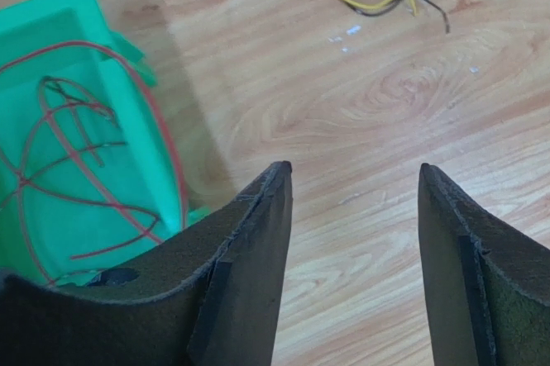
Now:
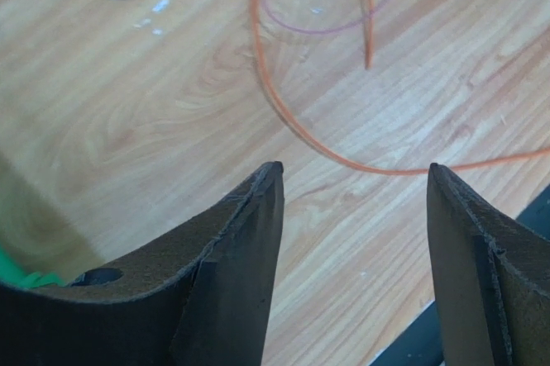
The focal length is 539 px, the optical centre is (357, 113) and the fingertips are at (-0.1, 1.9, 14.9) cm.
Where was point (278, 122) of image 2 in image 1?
[416, 150]
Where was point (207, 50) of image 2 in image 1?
[376, 76]
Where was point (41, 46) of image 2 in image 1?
[255, 35]
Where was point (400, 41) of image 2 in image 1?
[535, 115]
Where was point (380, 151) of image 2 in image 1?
[492, 202]
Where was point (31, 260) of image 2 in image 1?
[194, 196]
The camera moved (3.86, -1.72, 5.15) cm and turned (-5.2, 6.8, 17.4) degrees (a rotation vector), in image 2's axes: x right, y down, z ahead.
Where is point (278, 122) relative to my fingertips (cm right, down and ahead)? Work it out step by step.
In image 1: (416, 150)
Lens distortion: small
With the camera's turn undone = (416, 150) rotated by (5.2, -6.8, -17.4) degrees = (354, 92)
Shift in x = 354 − 278 = 76 px
Pixels from centre = 354 − 357 = -3 px
Depth = (focal length × move right − pixels from centre × move ahead) ÷ shift = (539 × 3.86 − (-3) × 5.15) ÷ 76 = (2080.54 − (-15.45)) ÷ 76 = 2095.99 ÷ 76 = 27.6 cm
Right of the camera = (x − centre x) × depth ÷ focal length = (278 − 357) × 27.6 ÷ 539 = -4.0 cm
Down from the camera = (y − centre y) × depth ÷ focal length = (122 − 113) × 27.6 ÷ 539 = 0.5 cm
Offset = (right, down, depth) − fingertips = (-4.0, 0.5, 27.6) − (-0.1, 1.9, 14.9) = (-3.9, -1.4, 12.7) cm
Between the fingers? no
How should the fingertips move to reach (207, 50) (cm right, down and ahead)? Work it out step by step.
In image 1: (376, 76)
Lens distortion: small
With the camera's turn undone = (376, 76) rotated by (5.2, -6.8, -17.4) degrees = (293, 33)
Shift in x = 293 − 207 = 86 px
Pixels from centre = 293 − 357 = -64 px
Depth = (focal length × move right − pixels from centre × move ahead) ÷ shift = (539 × 3.86 − (-64) × 5.15) ÷ 86 = (2080.54 − (-329.6)) ÷ 86 = 2410.14 ÷ 86 = 28.0 cm
Right of the camera = (x − centre x) × depth ÷ focal length = (207 − 357) × 28.0 ÷ 539 = -7.8 cm
Down from the camera = (y − centre y) × depth ÷ focal length = (50 − 113) × 28.0 ÷ 539 = -3.3 cm
Offset = (right, down, depth) − fingertips = (-7.8, -3.3, 28.0) − (-0.1, 1.9, 14.9) = (-7.7, -5.2, 13.1) cm
Between the fingers? no
